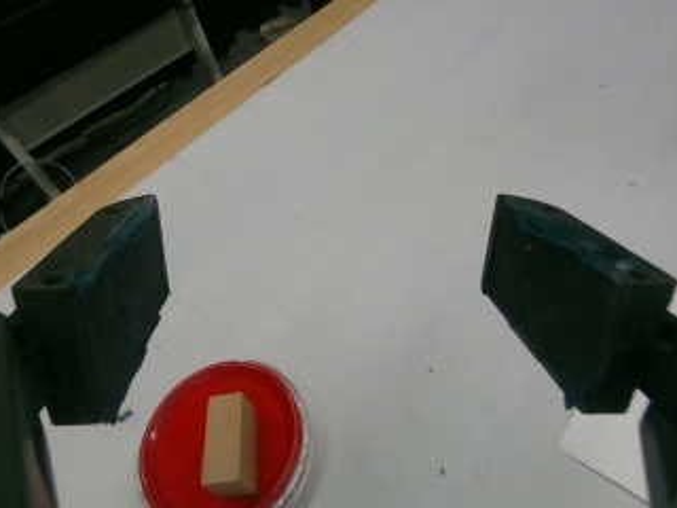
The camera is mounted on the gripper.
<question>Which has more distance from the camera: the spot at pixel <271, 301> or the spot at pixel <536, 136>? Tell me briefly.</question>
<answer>I think the spot at pixel <536, 136>.</answer>
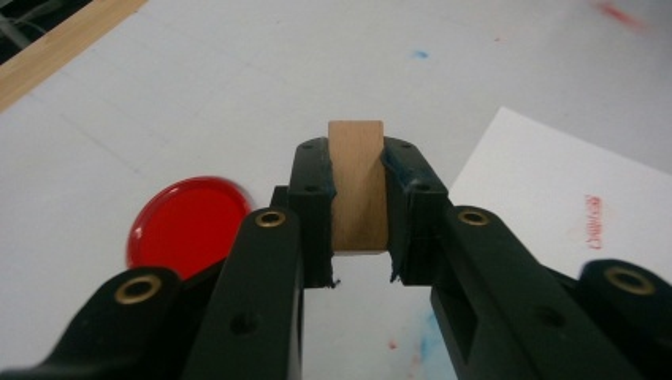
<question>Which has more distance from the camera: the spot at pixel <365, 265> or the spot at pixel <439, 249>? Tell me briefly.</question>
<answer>I think the spot at pixel <365, 265>.</answer>
